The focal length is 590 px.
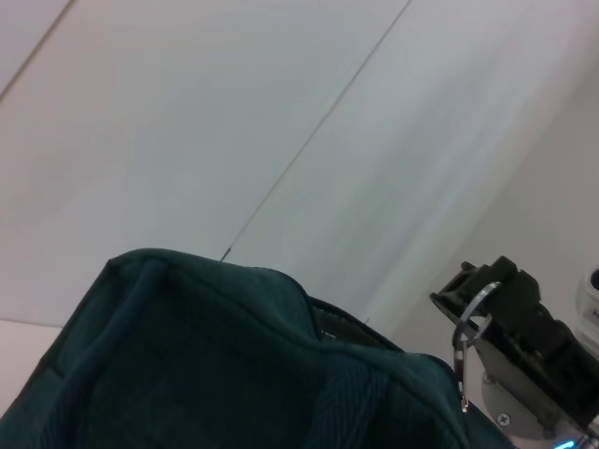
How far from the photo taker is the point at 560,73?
1482 millimetres

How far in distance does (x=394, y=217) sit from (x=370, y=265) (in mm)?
119

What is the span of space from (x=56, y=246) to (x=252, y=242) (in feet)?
0.969

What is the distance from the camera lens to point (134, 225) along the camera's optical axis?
58.1 cm

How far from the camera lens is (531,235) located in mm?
1702

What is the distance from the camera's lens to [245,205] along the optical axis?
71.2 cm

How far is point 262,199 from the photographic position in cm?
73.4

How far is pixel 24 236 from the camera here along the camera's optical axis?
48.7 centimetres

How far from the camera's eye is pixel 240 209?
0.709m

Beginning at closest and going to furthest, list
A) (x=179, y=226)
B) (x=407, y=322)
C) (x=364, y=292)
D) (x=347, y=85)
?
1. (x=179, y=226)
2. (x=347, y=85)
3. (x=364, y=292)
4. (x=407, y=322)

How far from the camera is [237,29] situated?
1.764ft

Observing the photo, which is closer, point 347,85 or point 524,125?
point 347,85

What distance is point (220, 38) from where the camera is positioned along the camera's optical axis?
1.732 feet

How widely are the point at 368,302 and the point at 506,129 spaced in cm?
51.8

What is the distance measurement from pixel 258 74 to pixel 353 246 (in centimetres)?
52.9

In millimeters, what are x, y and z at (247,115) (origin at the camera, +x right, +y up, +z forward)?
(-54, 113, 617)

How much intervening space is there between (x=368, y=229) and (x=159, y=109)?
62.2 centimetres

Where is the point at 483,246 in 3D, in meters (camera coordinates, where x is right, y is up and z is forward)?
(0.531, -0.065, 1.725)

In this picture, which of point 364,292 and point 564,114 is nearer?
point 364,292

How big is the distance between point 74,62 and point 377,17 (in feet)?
1.280

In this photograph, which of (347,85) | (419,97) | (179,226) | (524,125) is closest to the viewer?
(179,226)

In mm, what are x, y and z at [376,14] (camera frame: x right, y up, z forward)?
(89, 244, 697)

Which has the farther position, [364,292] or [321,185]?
[364,292]
